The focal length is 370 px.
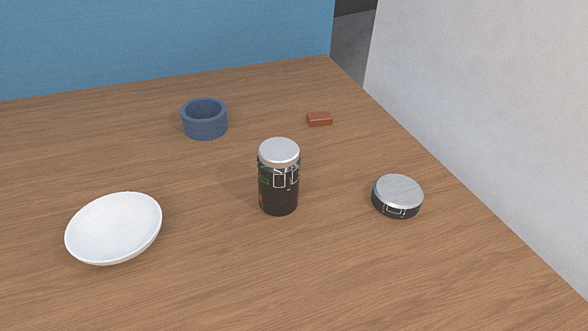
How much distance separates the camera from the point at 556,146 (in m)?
0.680

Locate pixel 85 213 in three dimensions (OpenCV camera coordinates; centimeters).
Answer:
(-32.3, 7.4, 57.0)

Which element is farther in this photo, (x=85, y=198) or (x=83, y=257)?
(x=85, y=198)

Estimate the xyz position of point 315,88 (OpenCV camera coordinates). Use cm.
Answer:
(5.5, -19.8, 94.5)

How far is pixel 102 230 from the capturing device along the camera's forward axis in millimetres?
577

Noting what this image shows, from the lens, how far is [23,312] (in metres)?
0.478

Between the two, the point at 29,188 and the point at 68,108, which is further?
the point at 68,108

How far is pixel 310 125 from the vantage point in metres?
0.809

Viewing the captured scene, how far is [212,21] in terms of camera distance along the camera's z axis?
91.8cm

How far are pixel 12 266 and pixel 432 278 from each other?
608mm

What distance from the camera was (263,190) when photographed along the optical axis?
580 mm

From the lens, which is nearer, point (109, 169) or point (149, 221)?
point (149, 221)

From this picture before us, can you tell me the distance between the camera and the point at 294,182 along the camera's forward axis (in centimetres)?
57.4

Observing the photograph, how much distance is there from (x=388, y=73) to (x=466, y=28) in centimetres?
32.0

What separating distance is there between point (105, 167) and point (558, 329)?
765 mm

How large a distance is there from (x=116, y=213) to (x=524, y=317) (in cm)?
62.1

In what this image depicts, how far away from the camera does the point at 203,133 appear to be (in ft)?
2.462
